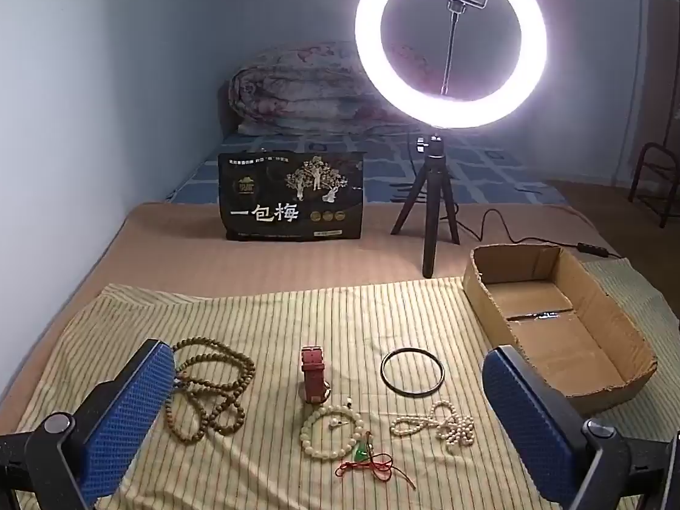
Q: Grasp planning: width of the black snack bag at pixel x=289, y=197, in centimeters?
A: 14.6 centimeters
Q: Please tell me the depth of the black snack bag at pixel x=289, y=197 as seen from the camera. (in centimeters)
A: 59.6 centimeters
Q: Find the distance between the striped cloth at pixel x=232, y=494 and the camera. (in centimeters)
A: 25.8 centimeters
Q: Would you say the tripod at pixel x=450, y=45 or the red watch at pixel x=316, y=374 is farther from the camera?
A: the tripod
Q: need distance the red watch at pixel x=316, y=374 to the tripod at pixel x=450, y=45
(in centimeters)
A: 42.6 centimeters
